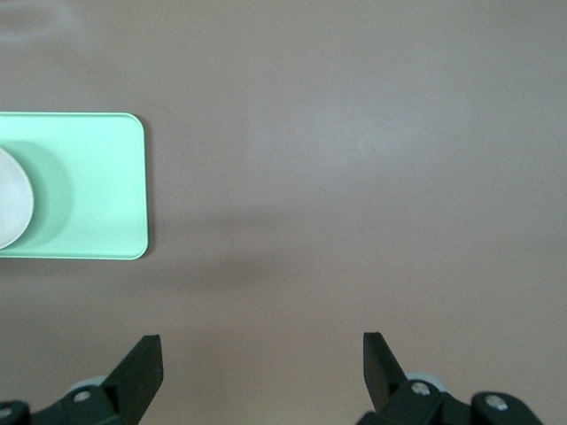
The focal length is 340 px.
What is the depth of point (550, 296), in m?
0.622
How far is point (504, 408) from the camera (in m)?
0.091
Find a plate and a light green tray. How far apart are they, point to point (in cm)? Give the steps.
Plate: at (16, 195), depth ≈ 62.5 cm
Light green tray: at (83, 159), depth ≈ 61.6 cm
Offset across the image ≈ 14.5 cm
Depth offset = 62.5 − 61.6 = 0.9 cm
Distance = √(offset across the image² + depth offset²) = √(14.5² + 0.9²) = 14.5 cm
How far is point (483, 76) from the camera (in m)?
0.579
